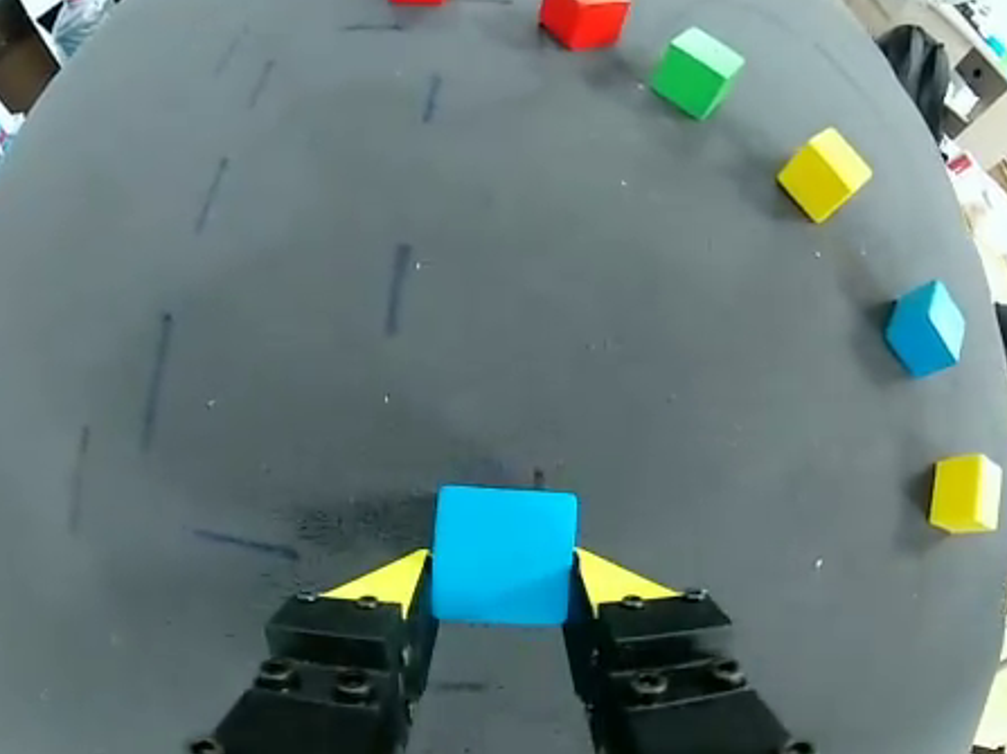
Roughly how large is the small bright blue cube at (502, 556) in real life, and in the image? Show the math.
Physical size ≈ 3.0 cm
Edges: (432, 553), (572, 559)
Apparent size = √((572 − 432)² + (559 − 553)²) = 140 px
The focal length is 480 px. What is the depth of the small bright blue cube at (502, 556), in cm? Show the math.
Depth = focal length × physical size / apparent size = 480 × 3.0 / 140 = 10.3 cm
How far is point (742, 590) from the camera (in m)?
0.134
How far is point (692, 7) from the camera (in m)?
0.220
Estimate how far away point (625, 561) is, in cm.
13.4
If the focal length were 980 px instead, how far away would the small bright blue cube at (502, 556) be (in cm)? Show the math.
Depth = focal length × physical size / apparent size = 980 × 3.0 / 140 = 21.0 cm
